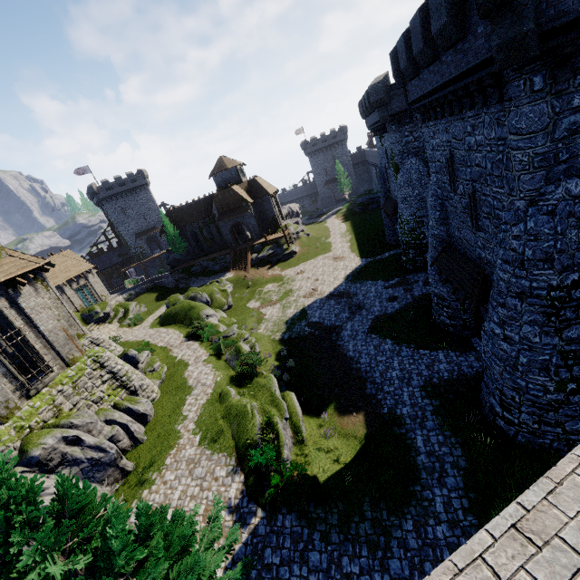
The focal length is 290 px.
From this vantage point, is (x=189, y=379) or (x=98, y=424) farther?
(x=189, y=379)

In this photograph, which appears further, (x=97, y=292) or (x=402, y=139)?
(x=97, y=292)

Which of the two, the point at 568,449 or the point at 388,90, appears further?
the point at 388,90

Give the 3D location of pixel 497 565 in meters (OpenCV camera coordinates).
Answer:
(1.58, 2.09, 2.20)

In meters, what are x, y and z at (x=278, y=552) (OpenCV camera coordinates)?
(-0.43, 9.87, 10.91)

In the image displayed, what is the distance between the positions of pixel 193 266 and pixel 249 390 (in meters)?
35.1

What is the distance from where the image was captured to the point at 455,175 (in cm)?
1403

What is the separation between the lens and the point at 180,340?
26891 mm

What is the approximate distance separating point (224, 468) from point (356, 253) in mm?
30836

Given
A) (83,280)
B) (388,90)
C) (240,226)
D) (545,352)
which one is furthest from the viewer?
(240,226)

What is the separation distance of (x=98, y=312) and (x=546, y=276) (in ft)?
132

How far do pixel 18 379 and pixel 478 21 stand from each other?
23.1 m

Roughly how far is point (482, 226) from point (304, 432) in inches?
522

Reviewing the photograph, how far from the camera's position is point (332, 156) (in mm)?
73188

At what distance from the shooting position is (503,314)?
11289 millimetres

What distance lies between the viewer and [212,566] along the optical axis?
25.2 ft

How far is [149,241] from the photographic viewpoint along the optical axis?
66000mm

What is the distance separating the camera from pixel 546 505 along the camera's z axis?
240 centimetres

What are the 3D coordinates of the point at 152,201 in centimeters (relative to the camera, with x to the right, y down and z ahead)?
(-3060, -1969, 6462)

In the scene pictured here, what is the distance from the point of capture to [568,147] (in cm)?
848

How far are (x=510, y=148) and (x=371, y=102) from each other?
1962 cm

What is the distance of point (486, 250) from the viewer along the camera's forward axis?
1288 centimetres

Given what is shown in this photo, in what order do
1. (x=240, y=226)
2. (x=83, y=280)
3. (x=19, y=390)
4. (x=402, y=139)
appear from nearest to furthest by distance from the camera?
(x=19, y=390) → (x=402, y=139) → (x=83, y=280) → (x=240, y=226)
